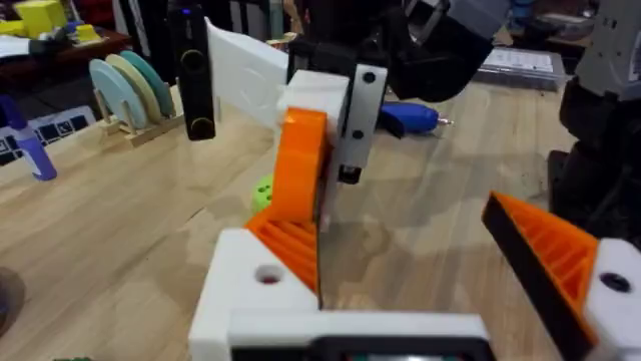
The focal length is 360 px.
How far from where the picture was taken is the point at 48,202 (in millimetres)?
457

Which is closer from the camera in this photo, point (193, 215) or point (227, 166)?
point (193, 215)

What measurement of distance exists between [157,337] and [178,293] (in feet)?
0.148

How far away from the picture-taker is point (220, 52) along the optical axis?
286 mm

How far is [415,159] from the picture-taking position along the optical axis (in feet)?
1.757

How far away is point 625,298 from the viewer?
0.104 metres

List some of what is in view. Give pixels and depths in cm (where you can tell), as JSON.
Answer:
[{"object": "wedge", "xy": [301, 164], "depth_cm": 16.4}, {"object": "white holder", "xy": [240, 291]}, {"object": "blue screwdriver", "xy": [411, 118], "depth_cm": 57.1}]

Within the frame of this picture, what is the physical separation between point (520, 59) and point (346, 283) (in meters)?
0.726

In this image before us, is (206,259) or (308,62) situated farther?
(206,259)

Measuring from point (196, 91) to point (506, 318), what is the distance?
0.339 meters

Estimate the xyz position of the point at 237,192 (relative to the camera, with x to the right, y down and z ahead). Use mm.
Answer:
(-104, 10, 474)

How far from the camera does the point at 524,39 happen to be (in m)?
1.216

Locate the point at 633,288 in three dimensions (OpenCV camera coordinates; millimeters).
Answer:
(92, 30, 107)

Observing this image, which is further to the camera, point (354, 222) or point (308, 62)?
point (354, 222)

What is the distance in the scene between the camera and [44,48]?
3.961 feet

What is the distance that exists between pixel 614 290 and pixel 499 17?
24.6 centimetres

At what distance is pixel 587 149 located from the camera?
393mm

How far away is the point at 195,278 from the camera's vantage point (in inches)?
14.24
